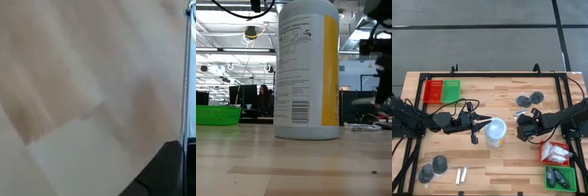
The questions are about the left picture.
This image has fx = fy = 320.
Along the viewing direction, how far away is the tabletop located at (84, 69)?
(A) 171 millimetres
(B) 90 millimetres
A
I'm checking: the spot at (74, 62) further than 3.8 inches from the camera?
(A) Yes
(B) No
A
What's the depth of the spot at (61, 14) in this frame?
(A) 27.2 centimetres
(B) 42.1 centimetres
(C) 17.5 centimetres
C
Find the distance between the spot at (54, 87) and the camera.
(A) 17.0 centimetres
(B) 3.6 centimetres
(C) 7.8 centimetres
A
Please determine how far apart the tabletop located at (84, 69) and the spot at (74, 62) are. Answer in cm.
0.6 centimetres.
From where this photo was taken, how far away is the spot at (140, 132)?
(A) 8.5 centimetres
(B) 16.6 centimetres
B
